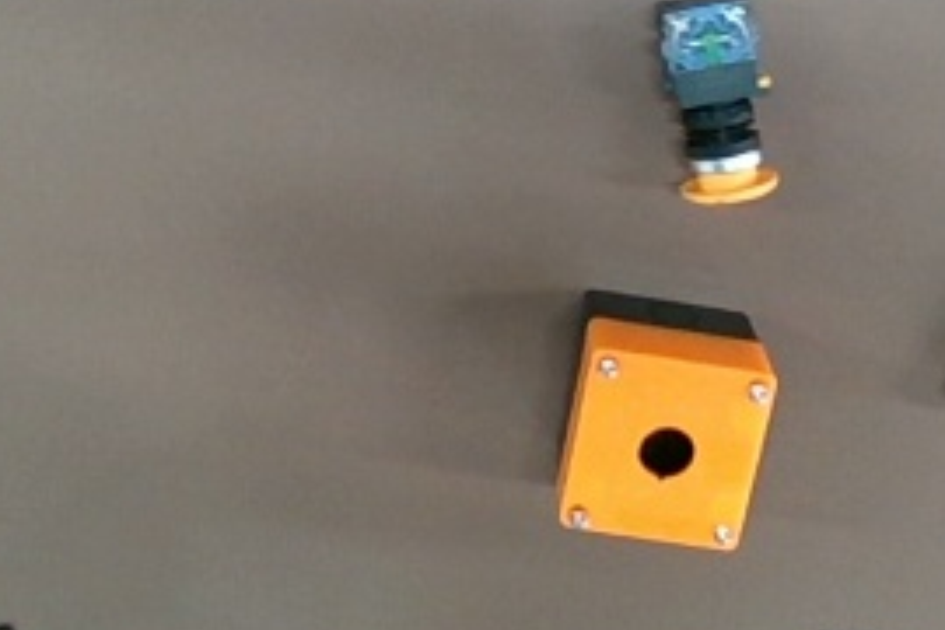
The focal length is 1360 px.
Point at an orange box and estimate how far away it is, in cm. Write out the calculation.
Location: (677, 379)
Edges: (651, 541), (687, 306)
Size in pixels = sqrt((687 - 651)^2 + (541 - 306)^2) = 238 px
Actual size ≈ 9.5 cm
Depth = focal length * actual size / size in pixels = 1360 * 9.5 / 238 = 54.3 cm
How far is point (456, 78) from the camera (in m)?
0.541
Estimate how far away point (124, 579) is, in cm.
61.0
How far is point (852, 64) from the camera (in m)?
0.539
